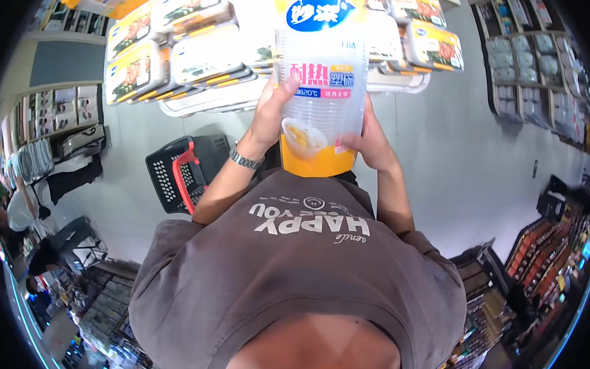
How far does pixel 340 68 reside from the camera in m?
0.19

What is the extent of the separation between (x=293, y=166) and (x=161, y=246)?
0.25 meters

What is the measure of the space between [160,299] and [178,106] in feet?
2.31

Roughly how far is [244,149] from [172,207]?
47.34 inches

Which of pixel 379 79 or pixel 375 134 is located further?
pixel 379 79

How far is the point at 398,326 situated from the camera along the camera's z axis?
0.433 ft

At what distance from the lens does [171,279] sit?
0.572ft

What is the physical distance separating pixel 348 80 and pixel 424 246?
296 millimetres

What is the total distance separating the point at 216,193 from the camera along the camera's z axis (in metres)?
0.35

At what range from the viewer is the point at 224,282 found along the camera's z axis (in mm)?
169

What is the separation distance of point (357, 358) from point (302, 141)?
247mm

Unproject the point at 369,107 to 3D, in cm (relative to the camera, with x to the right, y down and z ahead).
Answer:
(11.2, -11.5, 27.5)

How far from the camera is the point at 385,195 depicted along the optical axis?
1.179ft

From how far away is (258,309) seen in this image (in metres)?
0.15

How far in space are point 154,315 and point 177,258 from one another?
78 millimetres

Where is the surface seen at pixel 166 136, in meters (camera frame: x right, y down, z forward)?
(-1.298, -0.484, 1.725)

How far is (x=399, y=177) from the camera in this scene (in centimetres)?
31.6

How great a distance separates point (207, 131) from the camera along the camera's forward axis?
1.53 metres

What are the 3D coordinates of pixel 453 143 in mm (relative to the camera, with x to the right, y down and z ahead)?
(1800, -470, 1775)
